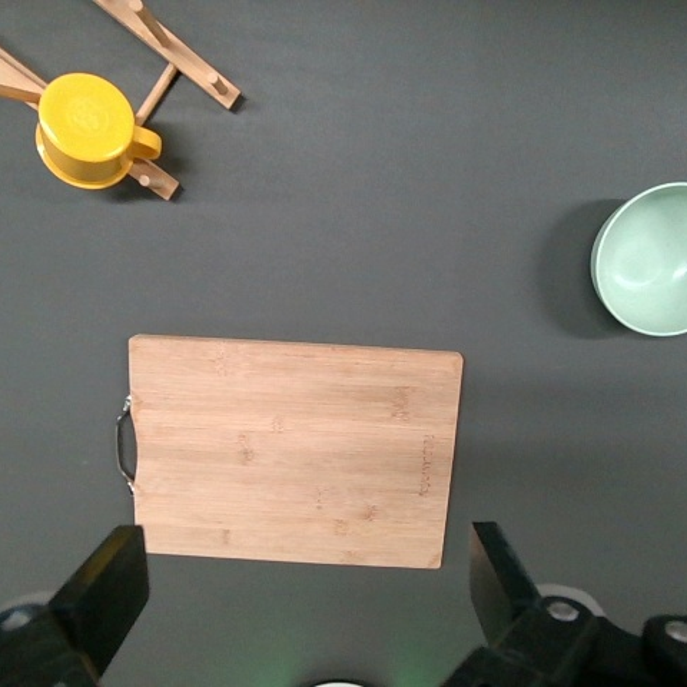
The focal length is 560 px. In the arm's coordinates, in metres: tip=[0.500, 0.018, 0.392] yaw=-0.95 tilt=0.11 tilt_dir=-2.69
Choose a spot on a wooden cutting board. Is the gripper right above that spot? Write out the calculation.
Wooden cutting board: at (285, 451)
Going straight down, the gripper lands at: (342, 335)
Gap right in the picture ≈ -0.060 m
Gap up in the picture ≈ -0.120 m
Picture right, in the arm's axes = (cos(yaw), sin(yaw)) = (cos(-0.95), sin(-0.95)) = (0.582, -0.813)
Picture up, in the arm's axes = (-sin(yaw), cos(yaw)) = (0.813, 0.582)
Move = gap right * picture right + gap up * picture up = -0.060 * (0.582, -0.813) + (-0.120) * (0.813, 0.582) = (-0.132, -0.021) m
Goal = tip + move = (0.500, 0.018) + (-0.132, -0.021) = (0.368, -0.003) m
Distance to move = sqrt((-0.132)^2 + (-0.021)^2) = 0.134 m
Lined up (within 0.02 m)? 0.134 >= 0.02, so no
